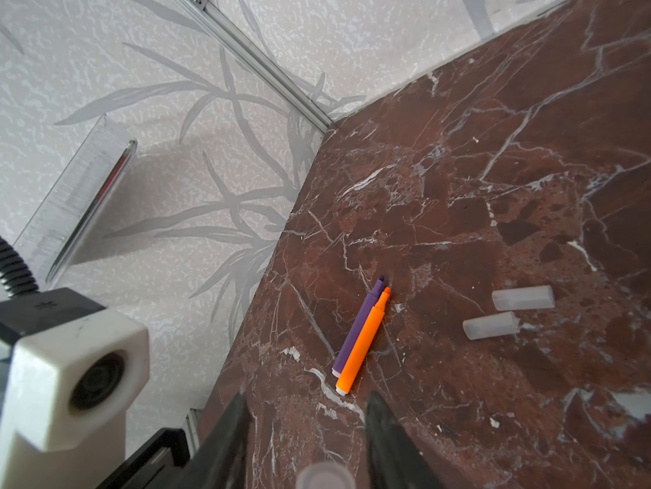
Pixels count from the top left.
gripper-closest of the frosted tubular cap at column 531, row 298 and the purple pen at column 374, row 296: the frosted tubular cap
